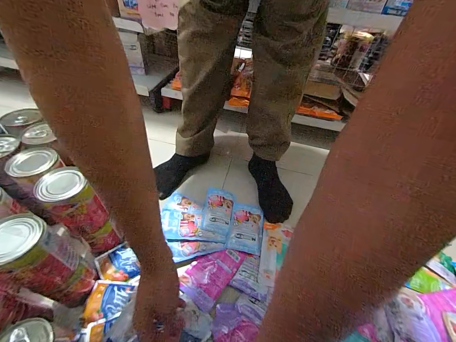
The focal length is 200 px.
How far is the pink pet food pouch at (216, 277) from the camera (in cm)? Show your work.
Edges: (243, 252), (203, 311)
Actual size ≈ 15.9 cm
Size in pixels = √((243 − 203)² + (311 − 252)²) = 71 px
Distance from the camera = focal length × actual size / size in pixels = 200 × 15.9 / 71 = 44.8 cm
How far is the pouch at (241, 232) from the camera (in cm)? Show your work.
Edges: (251, 205), (241, 251)
Actual size ≈ 12.3 cm
Size in pixels = √((251 − 241)² + (251 − 205)²) = 47 px
Distance from the camera = focal length × actual size / size in pixels = 200 × 12.3 / 47 = 52.3 cm
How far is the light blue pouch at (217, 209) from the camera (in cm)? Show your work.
Edges: (222, 190), (212, 232)
Actual size ≈ 11.6 cm
Size in pixels = √((222 − 212)² + (232 − 190)²) = 43 px
Distance from the camera = focal length × actual size / size in pixels = 200 × 11.6 / 43 = 54.0 cm
